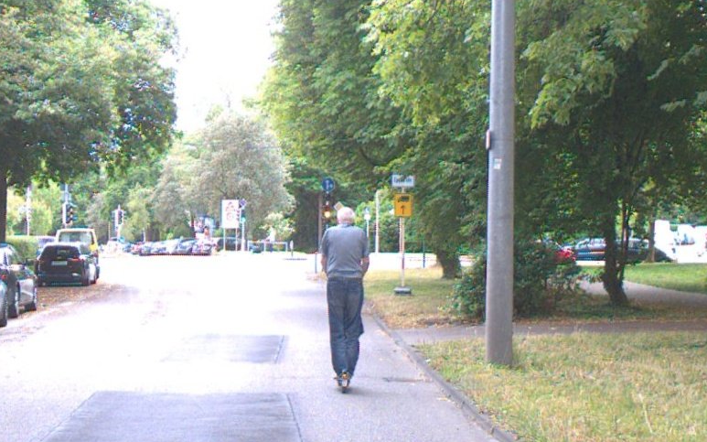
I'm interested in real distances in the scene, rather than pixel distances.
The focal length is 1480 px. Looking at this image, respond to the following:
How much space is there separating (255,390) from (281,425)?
3.19 m

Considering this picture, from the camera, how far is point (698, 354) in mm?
19009

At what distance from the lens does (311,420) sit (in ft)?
42.5

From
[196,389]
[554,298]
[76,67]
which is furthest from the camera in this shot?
[76,67]

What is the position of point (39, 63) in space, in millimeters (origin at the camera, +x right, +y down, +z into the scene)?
(-7379, -3533, 34456)

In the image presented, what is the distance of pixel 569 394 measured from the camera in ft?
44.9

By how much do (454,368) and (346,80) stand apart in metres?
17.2

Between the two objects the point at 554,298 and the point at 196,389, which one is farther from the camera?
the point at 554,298

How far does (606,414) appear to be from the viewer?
38.8 ft

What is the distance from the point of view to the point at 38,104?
3619 centimetres

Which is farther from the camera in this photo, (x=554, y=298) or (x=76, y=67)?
(x=76, y=67)

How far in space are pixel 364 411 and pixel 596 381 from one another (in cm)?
275

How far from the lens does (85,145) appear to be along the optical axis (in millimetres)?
40745

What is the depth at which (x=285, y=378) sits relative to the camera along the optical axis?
1707cm

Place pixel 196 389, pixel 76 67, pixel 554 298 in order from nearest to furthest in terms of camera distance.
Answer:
1. pixel 196 389
2. pixel 554 298
3. pixel 76 67

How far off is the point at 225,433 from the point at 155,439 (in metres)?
0.71

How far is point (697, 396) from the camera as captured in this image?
44.3 feet

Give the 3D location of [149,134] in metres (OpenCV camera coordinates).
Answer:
(-6.67, -2.70, 48.05)

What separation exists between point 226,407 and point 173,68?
34333mm

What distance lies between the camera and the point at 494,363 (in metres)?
16.5

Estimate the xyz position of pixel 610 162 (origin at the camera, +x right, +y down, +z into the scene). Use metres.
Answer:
(4.77, -1.04, 27.72)

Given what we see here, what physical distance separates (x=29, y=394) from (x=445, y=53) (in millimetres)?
10759
